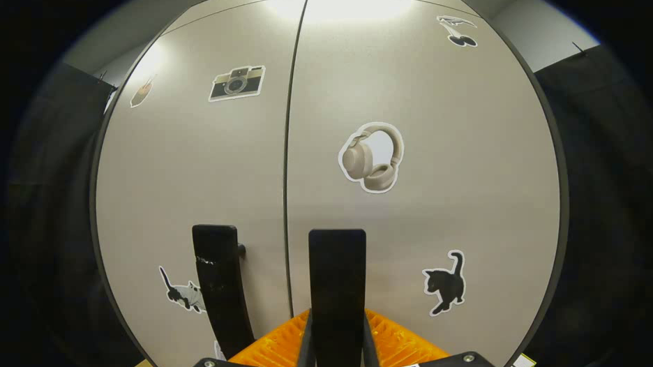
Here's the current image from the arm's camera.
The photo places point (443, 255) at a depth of 14.2cm.
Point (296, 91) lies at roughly 17.0cm from the camera.
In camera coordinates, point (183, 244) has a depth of 16.0cm.
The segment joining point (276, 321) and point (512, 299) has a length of 21.9cm.
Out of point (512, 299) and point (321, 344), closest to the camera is point (321, 344).
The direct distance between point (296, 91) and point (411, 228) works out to 15.2cm.
